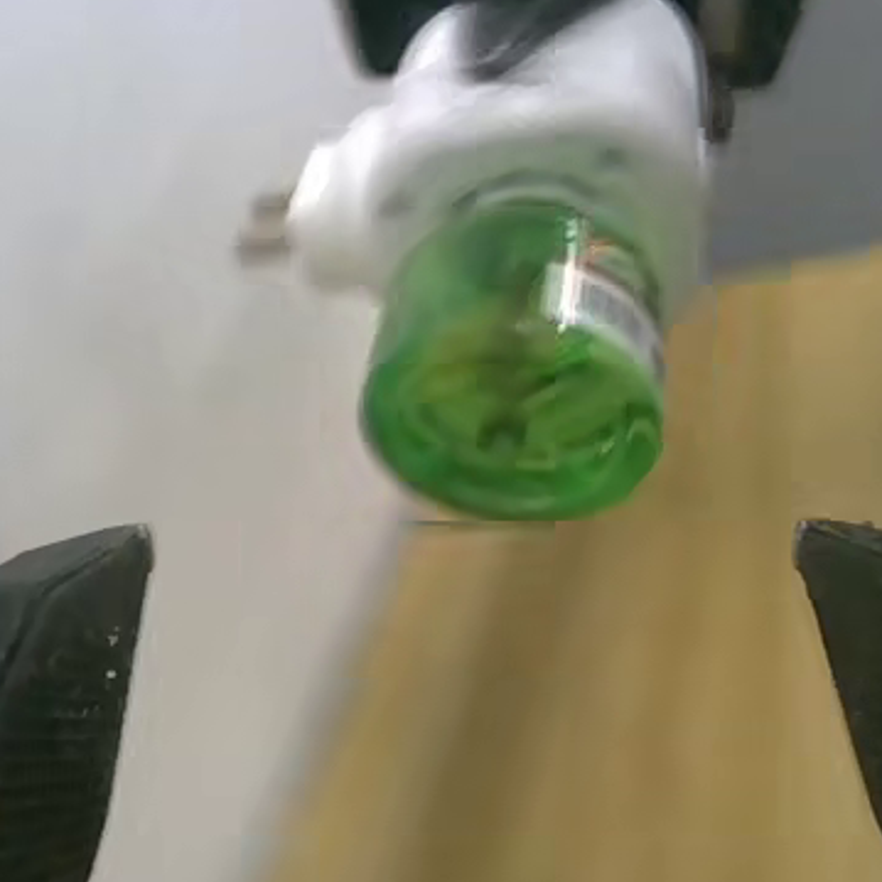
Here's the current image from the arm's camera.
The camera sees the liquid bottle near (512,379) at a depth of 5.2 inches.
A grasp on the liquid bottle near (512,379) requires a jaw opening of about 1.6 inches.
